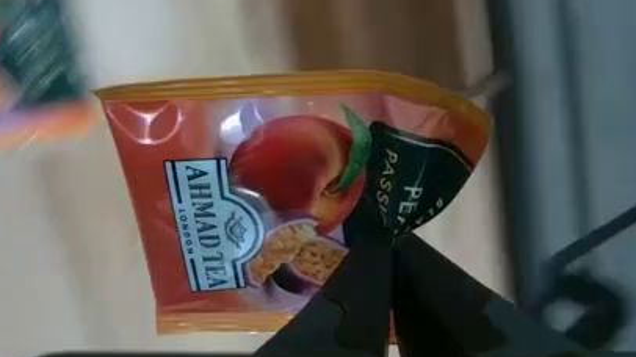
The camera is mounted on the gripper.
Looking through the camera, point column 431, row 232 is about 306 mm away.
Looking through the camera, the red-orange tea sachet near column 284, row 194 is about 102 mm away.
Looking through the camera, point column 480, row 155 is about 96 mm away.
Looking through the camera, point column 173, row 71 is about 217 mm away.
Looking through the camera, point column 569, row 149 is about 1783 mm away.
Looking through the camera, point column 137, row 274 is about 218 mm away.
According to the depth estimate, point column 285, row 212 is 104 mm from the camera.
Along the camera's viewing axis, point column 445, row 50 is 238 mm out.
